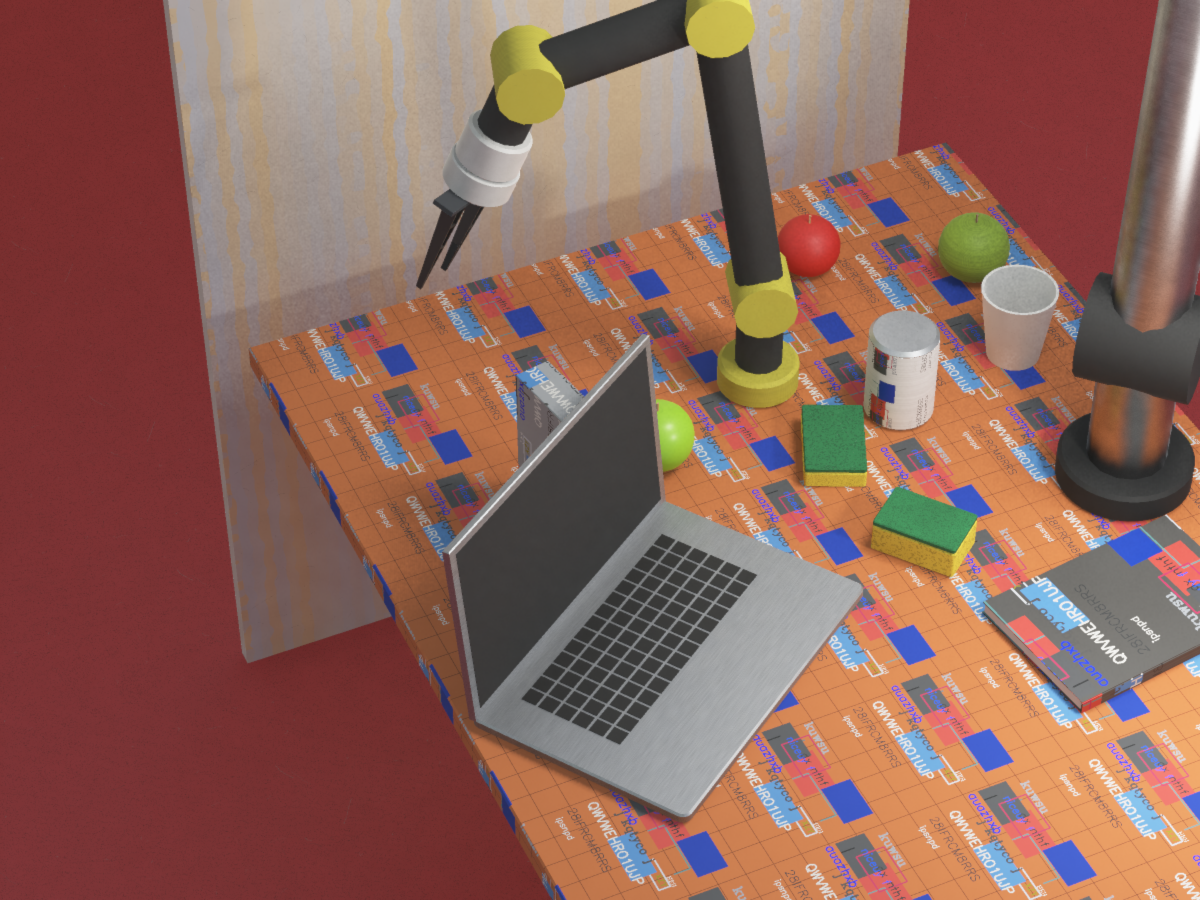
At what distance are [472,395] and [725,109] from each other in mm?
467

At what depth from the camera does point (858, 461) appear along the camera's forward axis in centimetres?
320.9

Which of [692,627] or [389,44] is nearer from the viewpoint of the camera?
[692,627]

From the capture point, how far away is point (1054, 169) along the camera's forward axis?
4.605 meters

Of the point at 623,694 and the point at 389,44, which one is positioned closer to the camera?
the point at 623,694

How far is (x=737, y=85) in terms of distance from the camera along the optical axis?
3032 mm

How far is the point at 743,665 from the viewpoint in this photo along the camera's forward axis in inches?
118.96

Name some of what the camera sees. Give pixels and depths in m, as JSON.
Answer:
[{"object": "cup", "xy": [1017, 314], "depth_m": 3.280}]

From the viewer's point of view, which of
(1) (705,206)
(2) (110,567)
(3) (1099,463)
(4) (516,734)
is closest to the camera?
(4) (516,734)

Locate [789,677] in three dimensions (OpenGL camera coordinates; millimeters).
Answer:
(183, -220, -3010)

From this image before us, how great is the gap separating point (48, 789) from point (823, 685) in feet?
3.778

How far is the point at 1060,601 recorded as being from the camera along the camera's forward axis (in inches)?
121.19

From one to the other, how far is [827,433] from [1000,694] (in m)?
0.375

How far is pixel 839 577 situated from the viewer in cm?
310.8

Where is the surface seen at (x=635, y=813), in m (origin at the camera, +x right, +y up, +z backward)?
(0.033, -0.339, -2.902)

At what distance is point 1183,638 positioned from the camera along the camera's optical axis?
3.041 meters

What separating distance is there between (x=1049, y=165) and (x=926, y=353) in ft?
4.840

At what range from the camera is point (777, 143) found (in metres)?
3.704
